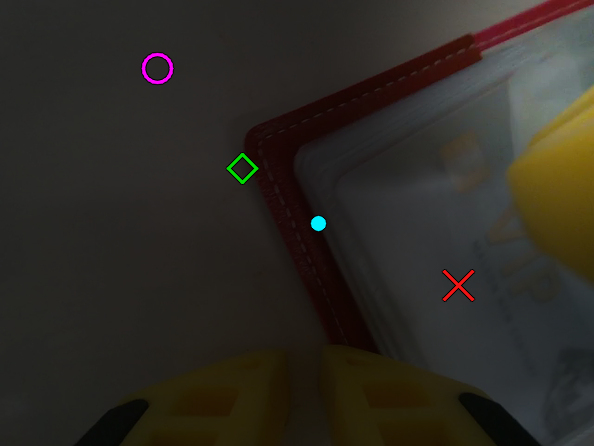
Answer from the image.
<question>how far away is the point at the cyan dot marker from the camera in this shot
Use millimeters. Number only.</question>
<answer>81</answer>
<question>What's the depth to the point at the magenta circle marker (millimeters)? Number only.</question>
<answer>76</answer>
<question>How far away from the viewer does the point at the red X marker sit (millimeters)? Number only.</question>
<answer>84</answer>
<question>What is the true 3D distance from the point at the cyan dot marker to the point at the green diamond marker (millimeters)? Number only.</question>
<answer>21</answer>
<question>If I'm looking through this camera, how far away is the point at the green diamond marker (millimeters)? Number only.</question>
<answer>80</answer>
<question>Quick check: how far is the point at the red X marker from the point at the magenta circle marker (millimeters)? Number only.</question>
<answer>82</answer>
